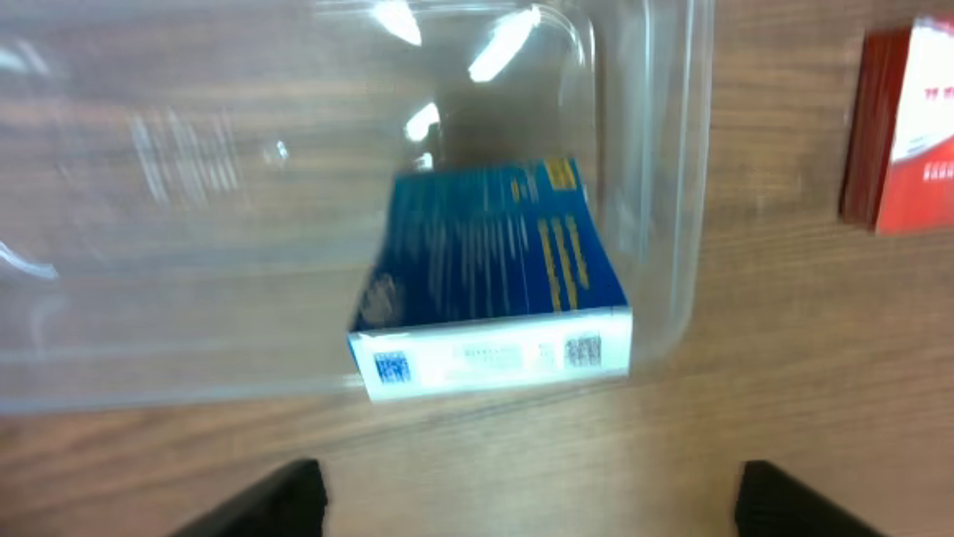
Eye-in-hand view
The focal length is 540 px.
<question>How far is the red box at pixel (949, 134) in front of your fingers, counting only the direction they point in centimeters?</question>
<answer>16.1 centimetres</answer>
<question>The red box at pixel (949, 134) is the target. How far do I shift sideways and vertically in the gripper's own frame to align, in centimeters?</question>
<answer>right by 18.0 centimetres, up by 4.0 centimetres</answer>
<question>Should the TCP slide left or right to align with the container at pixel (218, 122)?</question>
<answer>left</answer>
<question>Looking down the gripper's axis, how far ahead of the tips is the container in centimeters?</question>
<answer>17.2 centimetres</answer>
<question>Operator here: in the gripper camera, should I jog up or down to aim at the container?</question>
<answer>up</answer>
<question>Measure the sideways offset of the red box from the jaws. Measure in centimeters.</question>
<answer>right by 18.0 centimetres</answer>
